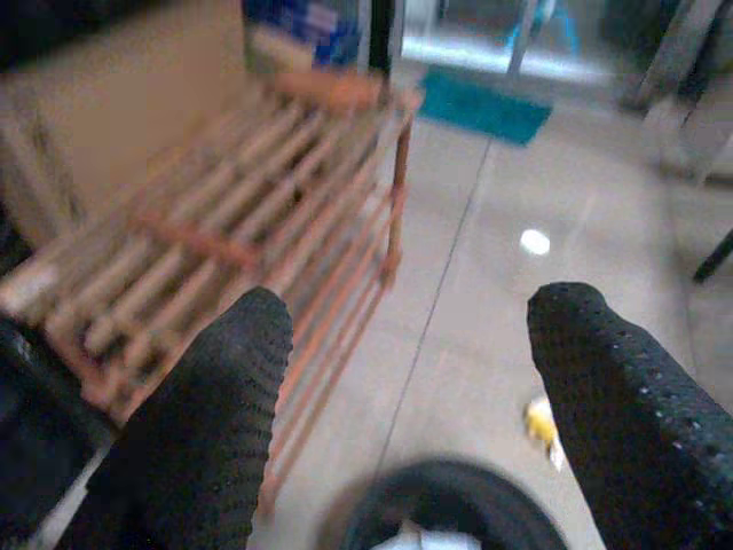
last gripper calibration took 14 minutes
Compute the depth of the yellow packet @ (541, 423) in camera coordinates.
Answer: About 78.4 cm
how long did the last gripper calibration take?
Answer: 14 minutes
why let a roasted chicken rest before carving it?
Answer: Resting lets the juices settle back into the meat so it stays moist when cut.
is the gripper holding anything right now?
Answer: No, the fingers are open with nothing between them.
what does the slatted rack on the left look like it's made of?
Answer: It looks like it's made of wood.
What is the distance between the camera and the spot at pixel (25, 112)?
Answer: About 43.7 cm
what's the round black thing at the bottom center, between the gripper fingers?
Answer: looks like a black bin
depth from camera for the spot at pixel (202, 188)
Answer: About 53.7 cm
